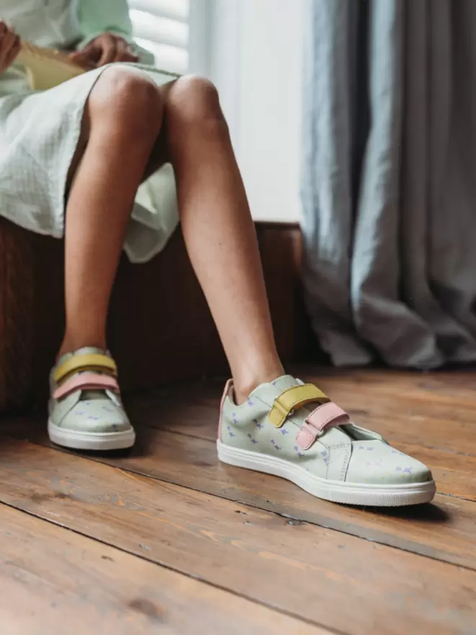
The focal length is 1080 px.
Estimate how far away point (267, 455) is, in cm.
113.6
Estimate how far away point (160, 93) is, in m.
1.278
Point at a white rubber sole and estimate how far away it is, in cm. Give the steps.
Position in the image: (329, 485)
Opposite edges: (218, 457), (428, 501)
Apparent size = √((428 − 218)² + (501 − 457)²) = 215 px
Real size ≈ 21.0 cm
Depth = focal length × real size / apparent size = 1080 × 21.0 / 215 = 105.5 cm
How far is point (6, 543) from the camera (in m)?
0.956
